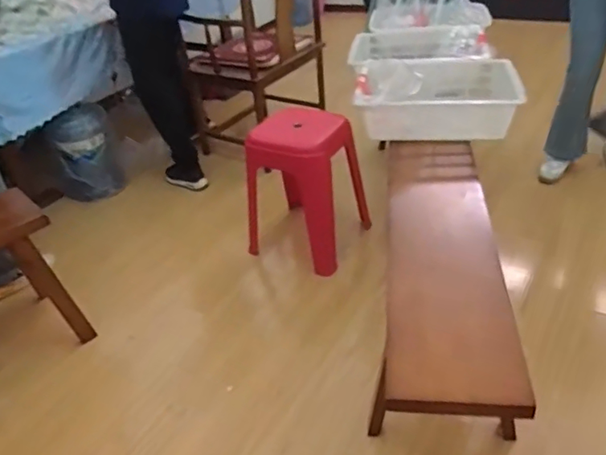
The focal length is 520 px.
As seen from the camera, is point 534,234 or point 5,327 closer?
point 5,327

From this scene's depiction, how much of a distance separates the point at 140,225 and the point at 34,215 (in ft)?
2.91

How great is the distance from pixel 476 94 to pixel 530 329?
880mm

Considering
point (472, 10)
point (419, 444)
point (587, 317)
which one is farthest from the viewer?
point (472, 10)

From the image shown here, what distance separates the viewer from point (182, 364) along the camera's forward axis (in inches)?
65.25

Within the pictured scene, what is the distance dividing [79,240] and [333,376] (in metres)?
1.34

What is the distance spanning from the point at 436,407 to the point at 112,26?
2296 mm

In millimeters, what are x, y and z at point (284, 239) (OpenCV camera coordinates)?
(-79, 54, 2278)

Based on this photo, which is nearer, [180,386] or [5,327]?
[180,386]

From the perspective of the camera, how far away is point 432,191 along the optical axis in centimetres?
142.4

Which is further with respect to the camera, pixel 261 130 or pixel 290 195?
pixel 290 195

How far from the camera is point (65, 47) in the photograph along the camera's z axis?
231.3cm

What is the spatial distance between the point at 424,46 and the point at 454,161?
0.80 m

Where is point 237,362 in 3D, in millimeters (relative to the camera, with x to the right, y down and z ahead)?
(-205, 420, 1633)

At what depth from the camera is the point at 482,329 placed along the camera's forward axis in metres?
0.99

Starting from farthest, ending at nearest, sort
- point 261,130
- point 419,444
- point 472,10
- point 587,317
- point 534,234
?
point 472,10, point 534,234, point 261,130, point 587,317, point 419,444

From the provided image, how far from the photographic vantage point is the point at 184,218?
8.432ft

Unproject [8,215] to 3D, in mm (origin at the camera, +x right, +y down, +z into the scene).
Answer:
(-869, -34, 1543)

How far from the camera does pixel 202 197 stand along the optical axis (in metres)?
2.72

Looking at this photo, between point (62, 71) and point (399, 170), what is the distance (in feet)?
5.30

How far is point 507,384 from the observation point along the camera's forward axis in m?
0.88

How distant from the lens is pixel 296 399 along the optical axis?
58.24 inches

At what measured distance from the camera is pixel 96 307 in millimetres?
1876
